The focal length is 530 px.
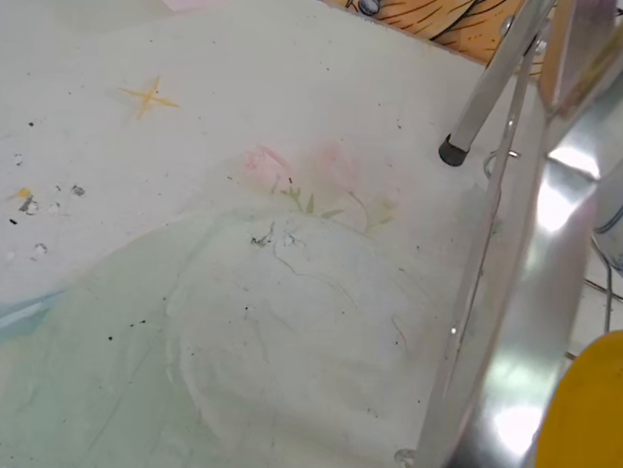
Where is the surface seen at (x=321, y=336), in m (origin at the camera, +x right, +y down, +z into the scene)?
(0.005, 0.043, 0.231)

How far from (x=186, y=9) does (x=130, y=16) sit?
0.031 m

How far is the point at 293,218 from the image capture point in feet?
0.857

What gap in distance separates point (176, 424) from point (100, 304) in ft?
0.182

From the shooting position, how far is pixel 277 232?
0.837 ft

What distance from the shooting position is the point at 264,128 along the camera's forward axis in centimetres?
28.8

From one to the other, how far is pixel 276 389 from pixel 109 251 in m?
0.090

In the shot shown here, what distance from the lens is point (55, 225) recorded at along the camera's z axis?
0.235 metres

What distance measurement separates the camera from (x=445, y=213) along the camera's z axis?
0.284 metres

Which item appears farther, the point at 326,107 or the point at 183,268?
the point at 326,107

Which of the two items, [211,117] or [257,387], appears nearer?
[257,387]

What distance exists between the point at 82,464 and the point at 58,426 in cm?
1.6

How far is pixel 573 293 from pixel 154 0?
0.993 ft

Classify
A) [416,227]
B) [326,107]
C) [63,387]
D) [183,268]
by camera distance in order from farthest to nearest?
[326,107] → [416,227] → [183,268] → [63,387]

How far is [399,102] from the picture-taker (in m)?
0.322

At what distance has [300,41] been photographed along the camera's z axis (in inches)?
13.02

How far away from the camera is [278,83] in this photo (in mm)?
308

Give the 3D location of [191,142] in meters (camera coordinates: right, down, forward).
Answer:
(-0.058, -0.042, 0.273)

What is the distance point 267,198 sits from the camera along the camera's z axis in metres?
0.265

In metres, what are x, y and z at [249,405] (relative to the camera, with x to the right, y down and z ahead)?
(-0.024, 0.064, 0.211)

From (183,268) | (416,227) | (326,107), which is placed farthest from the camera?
(326,107)

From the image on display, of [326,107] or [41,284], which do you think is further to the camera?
[326,107]
